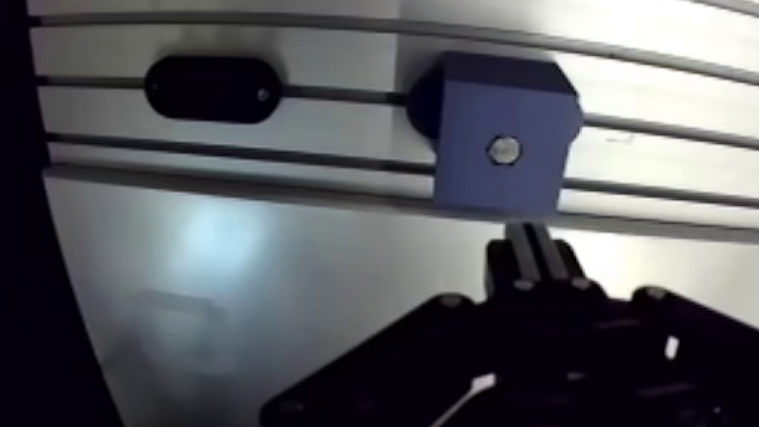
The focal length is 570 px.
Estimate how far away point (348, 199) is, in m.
0.410
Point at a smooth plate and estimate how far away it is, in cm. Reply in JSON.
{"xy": [292, 276], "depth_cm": 43.5}
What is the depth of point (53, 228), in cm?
43.4
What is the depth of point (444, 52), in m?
0.361
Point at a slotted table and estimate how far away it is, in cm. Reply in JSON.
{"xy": [716, 128], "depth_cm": 37.4}
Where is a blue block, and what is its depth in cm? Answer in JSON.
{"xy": [467, 177], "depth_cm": 32.4}
